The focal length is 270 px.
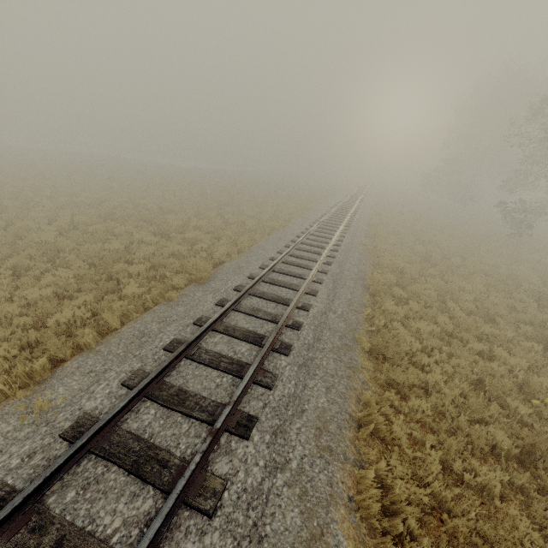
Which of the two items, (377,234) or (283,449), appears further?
(377,234)

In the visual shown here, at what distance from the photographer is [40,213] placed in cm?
1397

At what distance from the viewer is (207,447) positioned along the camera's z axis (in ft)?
12.7

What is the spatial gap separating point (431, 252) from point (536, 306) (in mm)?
7544

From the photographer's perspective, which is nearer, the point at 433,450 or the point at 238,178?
the point at 433,450

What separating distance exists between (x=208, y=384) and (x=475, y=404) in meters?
5.64

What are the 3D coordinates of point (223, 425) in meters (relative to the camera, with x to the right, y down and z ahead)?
(-0.81, 2.41, 4.37)

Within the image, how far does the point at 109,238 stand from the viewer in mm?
12648

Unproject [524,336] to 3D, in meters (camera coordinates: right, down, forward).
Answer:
(8.12, 2.04, 8.88)

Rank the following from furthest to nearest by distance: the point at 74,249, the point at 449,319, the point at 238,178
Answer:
the point at 238,178 > the point at 74,249 > the point at 449,319

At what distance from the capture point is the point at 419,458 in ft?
16.8

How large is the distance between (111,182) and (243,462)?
2868cm

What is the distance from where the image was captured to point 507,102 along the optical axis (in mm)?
31406

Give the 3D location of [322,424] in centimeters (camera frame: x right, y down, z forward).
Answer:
(86, 268, 488)

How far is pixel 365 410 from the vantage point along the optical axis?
17.4ft

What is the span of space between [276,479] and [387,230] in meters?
20.8

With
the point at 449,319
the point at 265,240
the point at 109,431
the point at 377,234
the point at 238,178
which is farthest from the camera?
the point at 238,178

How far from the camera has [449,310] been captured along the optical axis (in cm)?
1008

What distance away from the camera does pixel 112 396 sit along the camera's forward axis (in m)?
4.68

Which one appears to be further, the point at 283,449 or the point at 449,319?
the point at 449,319

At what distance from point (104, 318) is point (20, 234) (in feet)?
26.0

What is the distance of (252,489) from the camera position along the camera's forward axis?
146 inches
